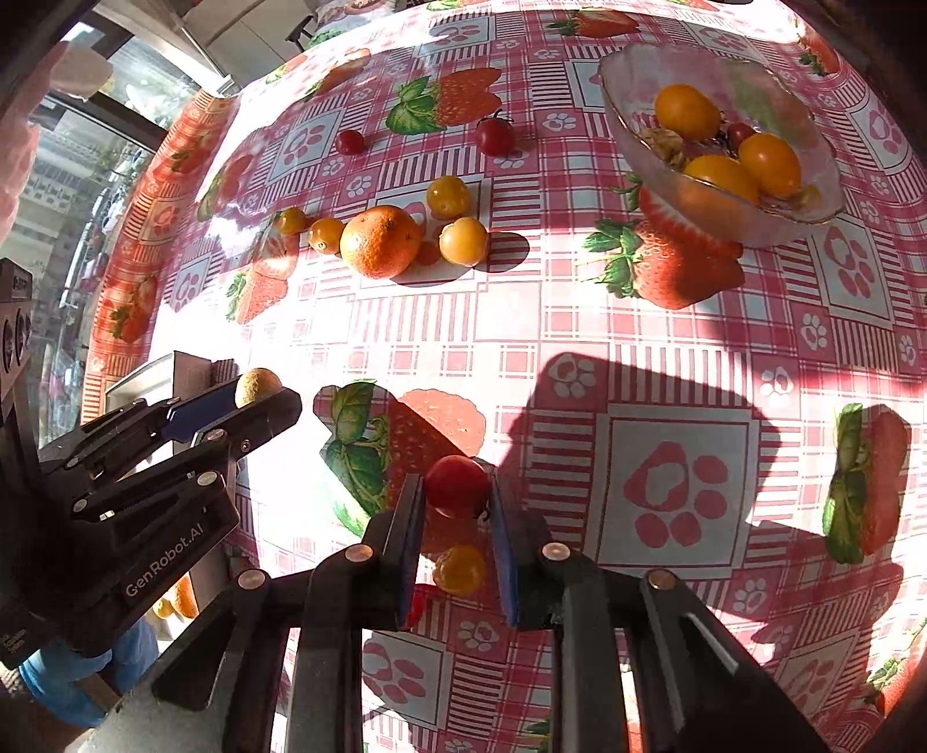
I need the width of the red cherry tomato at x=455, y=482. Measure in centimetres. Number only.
2.2
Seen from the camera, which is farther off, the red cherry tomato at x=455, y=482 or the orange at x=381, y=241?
orange
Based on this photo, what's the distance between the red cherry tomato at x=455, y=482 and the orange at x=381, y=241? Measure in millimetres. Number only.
106
